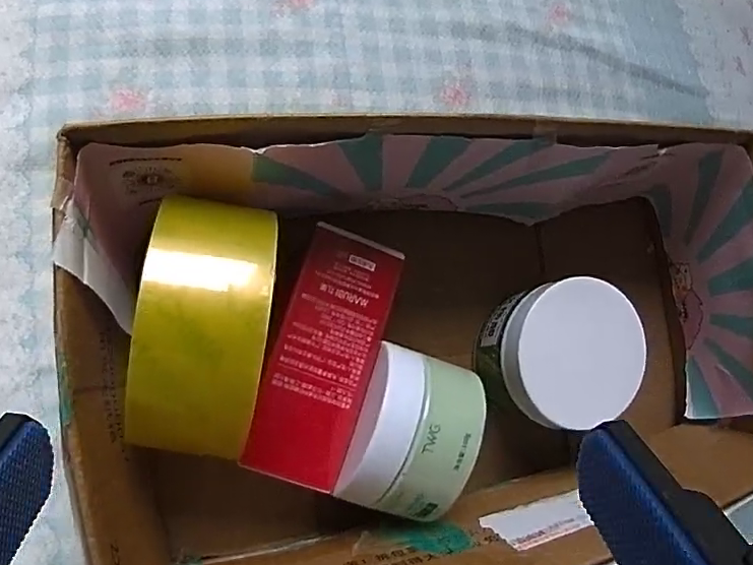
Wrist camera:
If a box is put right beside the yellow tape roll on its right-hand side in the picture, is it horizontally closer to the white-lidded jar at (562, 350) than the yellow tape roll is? yes
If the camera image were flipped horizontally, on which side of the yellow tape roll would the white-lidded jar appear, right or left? left
